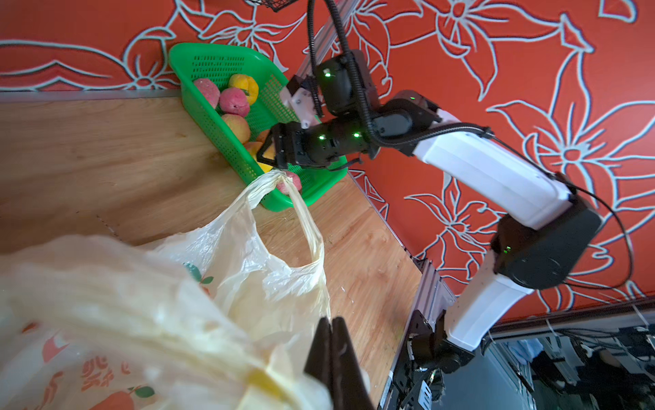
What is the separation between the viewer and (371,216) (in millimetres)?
713

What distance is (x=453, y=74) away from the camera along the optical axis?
581mm

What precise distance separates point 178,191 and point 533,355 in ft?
4.04

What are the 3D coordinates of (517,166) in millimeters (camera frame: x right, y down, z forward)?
(226, -36, 279)

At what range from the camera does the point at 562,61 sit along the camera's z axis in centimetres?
47.4

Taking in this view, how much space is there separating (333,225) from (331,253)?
2.95 inches

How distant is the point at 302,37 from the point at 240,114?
1.036ft

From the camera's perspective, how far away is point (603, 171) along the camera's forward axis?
1.633 ft

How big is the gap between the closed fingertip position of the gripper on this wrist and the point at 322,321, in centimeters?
1.0

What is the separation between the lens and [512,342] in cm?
84.0

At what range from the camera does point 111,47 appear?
373 millimetres

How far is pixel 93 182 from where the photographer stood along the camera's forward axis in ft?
1.08

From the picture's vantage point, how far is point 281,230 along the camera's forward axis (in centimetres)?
48.5

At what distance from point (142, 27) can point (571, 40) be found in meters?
0.80

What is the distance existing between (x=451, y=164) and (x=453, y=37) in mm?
436

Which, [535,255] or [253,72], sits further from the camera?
[253,72]

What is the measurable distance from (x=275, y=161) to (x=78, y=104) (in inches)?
12.83

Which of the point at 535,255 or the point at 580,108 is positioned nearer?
the point at 535,255

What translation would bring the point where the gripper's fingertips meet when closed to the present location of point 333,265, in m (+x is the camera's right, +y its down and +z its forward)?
(0.005, 0.095, 0.431)

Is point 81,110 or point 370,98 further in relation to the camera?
point 81,110

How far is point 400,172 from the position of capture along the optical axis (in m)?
0.74

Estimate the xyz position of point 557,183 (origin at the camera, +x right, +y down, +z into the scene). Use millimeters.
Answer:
(278, -17, 282)

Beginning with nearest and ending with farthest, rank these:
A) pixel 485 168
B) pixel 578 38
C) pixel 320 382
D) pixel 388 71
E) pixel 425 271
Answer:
pixel 320 382 < pixel 485 168 < pixel 578 38 < pixel 388 71 < pixel 425 271

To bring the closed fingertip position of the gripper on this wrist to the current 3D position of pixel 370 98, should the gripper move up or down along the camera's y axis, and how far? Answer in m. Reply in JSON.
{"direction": "up", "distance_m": 0.175}

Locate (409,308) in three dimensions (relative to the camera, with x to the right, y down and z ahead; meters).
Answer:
(0.210, 0.275, 0.615)

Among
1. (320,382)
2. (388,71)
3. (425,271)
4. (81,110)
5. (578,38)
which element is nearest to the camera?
(320,382)

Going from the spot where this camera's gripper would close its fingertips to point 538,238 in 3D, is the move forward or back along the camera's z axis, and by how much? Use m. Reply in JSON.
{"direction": "forward", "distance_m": 0.195}
